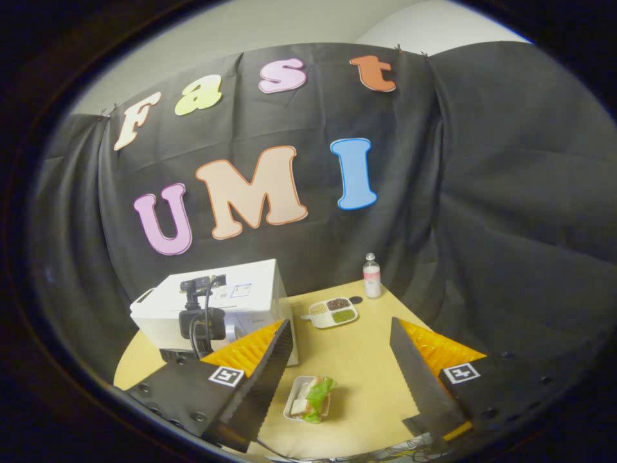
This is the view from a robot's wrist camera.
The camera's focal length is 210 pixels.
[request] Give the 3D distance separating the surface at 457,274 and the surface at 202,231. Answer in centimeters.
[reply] I'd say 111.3 cm.
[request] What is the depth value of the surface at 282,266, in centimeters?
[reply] About 76.7 cm from the camera.
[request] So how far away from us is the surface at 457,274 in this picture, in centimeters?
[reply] It's roughly 76.4 cm from the lens.
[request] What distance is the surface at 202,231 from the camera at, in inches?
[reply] 27.0 in, roughly.
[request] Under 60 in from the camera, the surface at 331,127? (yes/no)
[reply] Yes
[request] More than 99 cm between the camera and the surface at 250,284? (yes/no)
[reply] No
